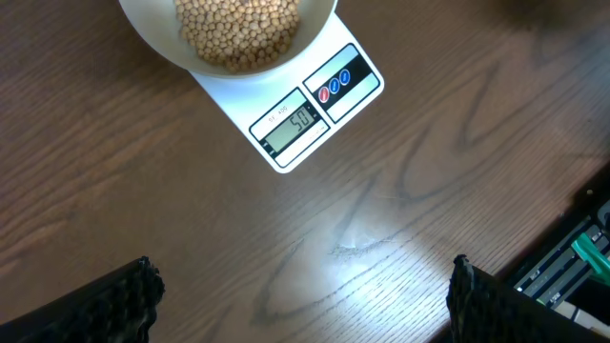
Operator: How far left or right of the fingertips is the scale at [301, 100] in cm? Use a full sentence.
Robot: The TCP must translate sideways to align with the scale, by 0.6 centimeters left.
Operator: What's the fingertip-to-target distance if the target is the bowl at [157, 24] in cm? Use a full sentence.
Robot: The gap between the jaw tips and the bowl is about 25.2 centimeters.
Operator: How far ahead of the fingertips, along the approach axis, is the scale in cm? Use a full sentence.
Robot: In the pointing direction, the distance still to close between the jaws and the scale is 24.7 centimeters.
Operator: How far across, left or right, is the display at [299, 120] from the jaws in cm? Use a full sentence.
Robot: Lining my fingers up with the display at [299, 120] takes a sideways move of 0.8 centimeters left.
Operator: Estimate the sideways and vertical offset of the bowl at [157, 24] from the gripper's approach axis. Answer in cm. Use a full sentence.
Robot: To line the gripper up with the bowl at [157, 24] in its own frame, it should move 12.3 centimeters left and 7.0 centimeters up.
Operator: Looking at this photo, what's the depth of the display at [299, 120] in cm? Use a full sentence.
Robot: The display at [299, 120] appears at a camera distance of 32.1 centimeters.
